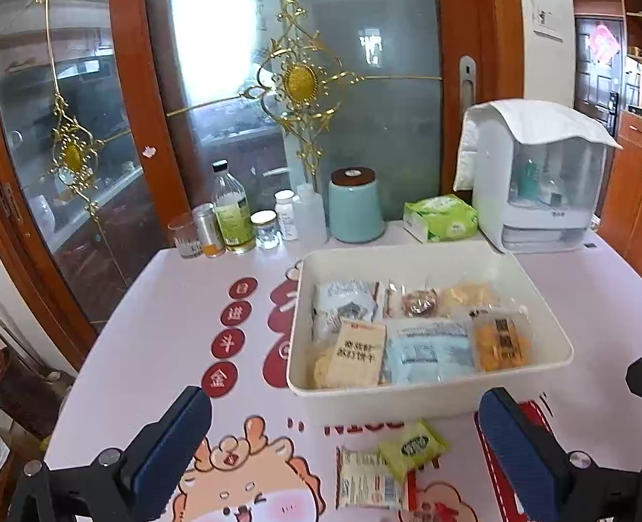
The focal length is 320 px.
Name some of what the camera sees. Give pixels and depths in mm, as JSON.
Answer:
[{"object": "green packet", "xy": [412, 446], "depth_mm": 273}, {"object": "white bin", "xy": [427, 399], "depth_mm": 287}, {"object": "pale cracker packet", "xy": [367, 477], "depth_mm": 260}]

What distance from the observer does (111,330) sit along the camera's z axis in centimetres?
52.6

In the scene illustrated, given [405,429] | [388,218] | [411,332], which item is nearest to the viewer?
[405,429]

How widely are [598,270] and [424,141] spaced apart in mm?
479

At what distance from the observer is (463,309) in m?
0.378

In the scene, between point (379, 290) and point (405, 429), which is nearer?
point (405, 429)

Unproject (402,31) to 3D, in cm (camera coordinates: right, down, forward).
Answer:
(15.4, -48.1, 52.2)

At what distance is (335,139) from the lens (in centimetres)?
66.1

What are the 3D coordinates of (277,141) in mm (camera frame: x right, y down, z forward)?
(-95, -261, 660)

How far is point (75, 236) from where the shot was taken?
2.632 ft

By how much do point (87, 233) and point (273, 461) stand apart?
0.898 metres

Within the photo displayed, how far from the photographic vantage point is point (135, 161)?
692 millimetres

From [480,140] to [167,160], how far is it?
665 millimetres

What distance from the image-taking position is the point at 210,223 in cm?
65.2

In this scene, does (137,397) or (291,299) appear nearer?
(137,397)

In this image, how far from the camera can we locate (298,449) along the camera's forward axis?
1.021 ft

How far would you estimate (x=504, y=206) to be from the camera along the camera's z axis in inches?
19.74

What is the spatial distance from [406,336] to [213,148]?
1.865ft
